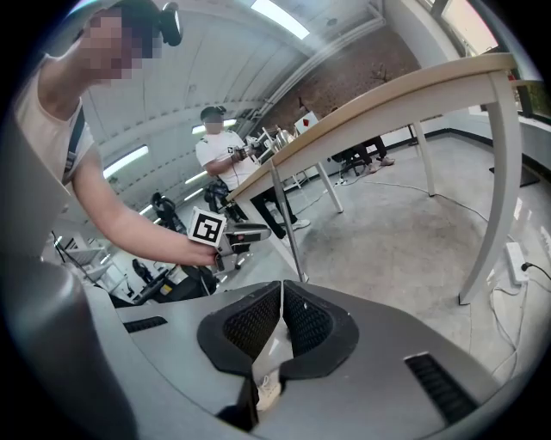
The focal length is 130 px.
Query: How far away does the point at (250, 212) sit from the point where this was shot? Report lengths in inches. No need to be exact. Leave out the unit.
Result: 25
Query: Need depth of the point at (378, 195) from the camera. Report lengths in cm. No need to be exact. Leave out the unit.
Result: 117
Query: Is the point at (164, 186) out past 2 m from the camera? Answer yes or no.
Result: Yes.
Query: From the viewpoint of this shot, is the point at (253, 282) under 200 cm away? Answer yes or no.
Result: Yes.
